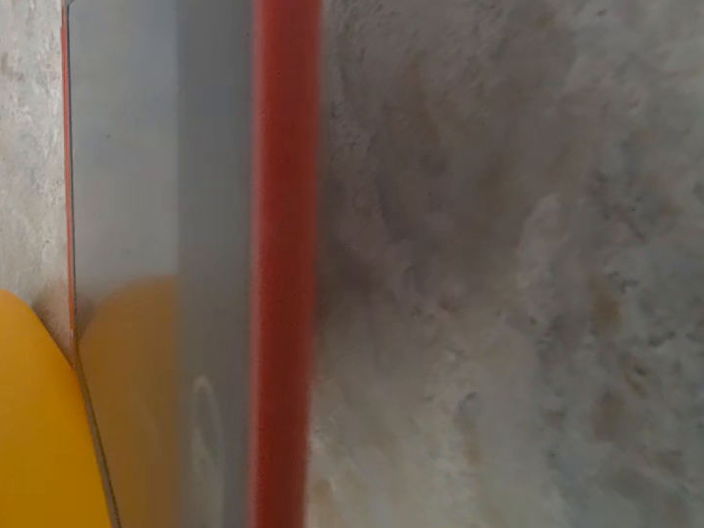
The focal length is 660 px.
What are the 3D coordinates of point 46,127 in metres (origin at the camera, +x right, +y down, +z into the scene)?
(-0.139, -0.058, 0.278)

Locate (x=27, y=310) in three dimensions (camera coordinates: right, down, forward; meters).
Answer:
(-0.146, 0.020, 0.278)

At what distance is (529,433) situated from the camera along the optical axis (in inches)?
5.43

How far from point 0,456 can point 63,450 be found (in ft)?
0.072

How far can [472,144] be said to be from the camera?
0.448ft

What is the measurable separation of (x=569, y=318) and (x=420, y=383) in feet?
0.123

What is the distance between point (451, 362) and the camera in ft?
0.485

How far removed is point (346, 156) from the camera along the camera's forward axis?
159mm

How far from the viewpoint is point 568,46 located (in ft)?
0.400

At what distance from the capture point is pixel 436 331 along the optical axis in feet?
0.488

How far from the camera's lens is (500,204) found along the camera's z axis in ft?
0.441

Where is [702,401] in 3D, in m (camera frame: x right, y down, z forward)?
(0.052, 0.019, 0.117)

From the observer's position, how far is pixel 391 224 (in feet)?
0.501

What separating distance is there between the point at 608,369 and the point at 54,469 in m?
0.177

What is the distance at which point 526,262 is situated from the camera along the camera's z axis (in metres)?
0.133

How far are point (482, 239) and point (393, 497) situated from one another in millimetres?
63

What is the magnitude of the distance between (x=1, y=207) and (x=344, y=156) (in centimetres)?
24.8
